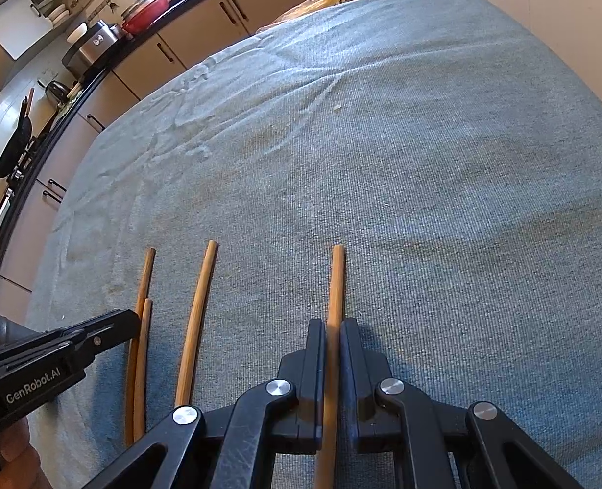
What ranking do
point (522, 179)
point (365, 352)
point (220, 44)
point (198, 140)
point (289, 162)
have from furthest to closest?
point (220, 44) > point (198, 140) > point (289, 162) > point (522, 179) > point (365, 352)

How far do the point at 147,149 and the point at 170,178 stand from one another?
104mm

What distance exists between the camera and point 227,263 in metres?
0.172

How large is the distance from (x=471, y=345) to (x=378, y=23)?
30.5cm

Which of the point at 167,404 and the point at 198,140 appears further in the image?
the point at 198,140

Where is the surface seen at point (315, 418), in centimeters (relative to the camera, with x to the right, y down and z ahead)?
(0.3, 4.4, 6.8)

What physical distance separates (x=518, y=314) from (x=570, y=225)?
2.07 inches

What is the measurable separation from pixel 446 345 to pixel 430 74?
0.597 ft

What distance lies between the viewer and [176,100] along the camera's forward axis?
344 millimetres

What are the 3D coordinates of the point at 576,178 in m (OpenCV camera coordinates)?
(0.140, -0.036, 0.103)

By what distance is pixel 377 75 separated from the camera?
19.6cm

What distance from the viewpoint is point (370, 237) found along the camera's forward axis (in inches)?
5.55

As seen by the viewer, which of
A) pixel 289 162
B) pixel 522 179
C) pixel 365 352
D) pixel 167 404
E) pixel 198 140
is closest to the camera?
pixel 365 352

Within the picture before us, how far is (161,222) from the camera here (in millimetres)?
221

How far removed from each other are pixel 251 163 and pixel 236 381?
0.469ft

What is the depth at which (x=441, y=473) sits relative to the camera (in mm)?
42

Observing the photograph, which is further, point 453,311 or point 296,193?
point 296,193

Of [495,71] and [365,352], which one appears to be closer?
[365,352]

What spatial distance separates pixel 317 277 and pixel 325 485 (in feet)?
0.322

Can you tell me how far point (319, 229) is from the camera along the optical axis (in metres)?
0.155

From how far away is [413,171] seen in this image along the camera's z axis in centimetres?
14.7

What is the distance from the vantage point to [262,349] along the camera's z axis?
0.138m

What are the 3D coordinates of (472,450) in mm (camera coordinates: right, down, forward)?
(40, 50, 51)
